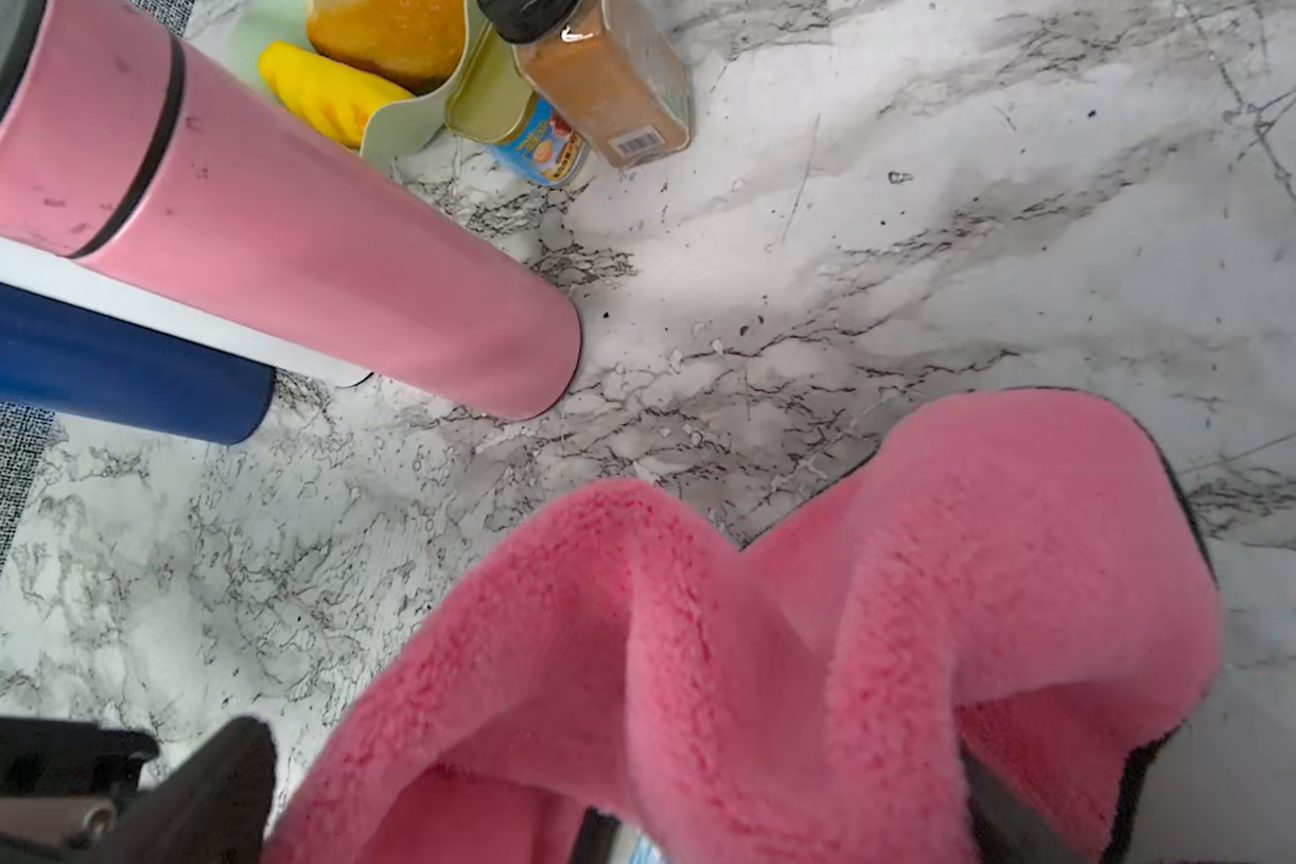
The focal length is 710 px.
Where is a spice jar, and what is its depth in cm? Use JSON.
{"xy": [593, 52], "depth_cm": 26.7}
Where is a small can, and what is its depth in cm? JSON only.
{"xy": [501, 113], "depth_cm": 32.6}
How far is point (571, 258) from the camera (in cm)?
35.1
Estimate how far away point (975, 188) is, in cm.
25.5
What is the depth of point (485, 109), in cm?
33.2
